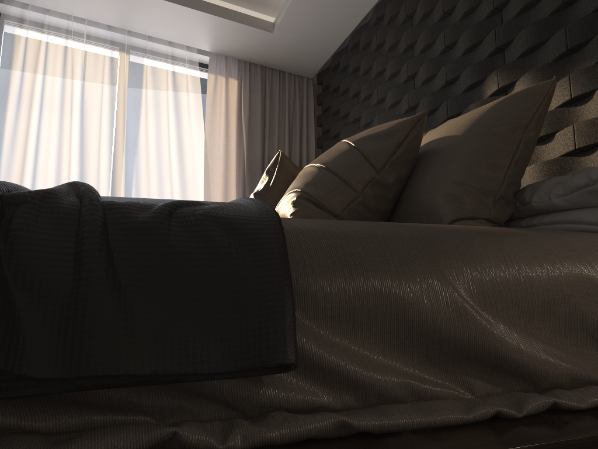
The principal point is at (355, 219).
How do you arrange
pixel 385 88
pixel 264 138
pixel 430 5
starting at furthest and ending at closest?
pixel 264 138 → pixel 385 88 → pixel 430 5

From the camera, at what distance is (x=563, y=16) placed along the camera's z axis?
2057 mm

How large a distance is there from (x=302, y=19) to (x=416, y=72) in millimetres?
1190

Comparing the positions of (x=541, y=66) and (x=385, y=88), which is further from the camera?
(x=385, y=88)

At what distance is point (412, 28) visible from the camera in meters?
3.11

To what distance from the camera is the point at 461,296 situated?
33.1 inches

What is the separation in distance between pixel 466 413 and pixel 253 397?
1.02ft

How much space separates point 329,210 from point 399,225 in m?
0.57

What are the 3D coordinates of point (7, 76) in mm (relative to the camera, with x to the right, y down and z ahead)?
(-2330, -953, 3439)

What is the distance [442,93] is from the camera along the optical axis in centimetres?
280

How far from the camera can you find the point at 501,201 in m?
1.47

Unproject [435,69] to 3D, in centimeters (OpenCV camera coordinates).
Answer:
(45, -83, 286)

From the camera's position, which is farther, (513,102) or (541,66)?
(541,66)

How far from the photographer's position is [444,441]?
668mm

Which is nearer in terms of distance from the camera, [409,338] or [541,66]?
[409,338]

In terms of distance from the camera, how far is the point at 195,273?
2.18 feet

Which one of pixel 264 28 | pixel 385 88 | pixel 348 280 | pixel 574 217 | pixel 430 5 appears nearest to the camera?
pixel 348 280

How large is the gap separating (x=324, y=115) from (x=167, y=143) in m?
1.33

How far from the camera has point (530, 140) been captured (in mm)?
1507

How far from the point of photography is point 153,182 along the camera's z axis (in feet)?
12.8

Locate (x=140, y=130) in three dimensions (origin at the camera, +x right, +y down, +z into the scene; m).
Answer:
(-1.61, -0.67, 3.86)

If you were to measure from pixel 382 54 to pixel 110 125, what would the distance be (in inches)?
81.2

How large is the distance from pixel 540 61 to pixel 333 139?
2.33 metres
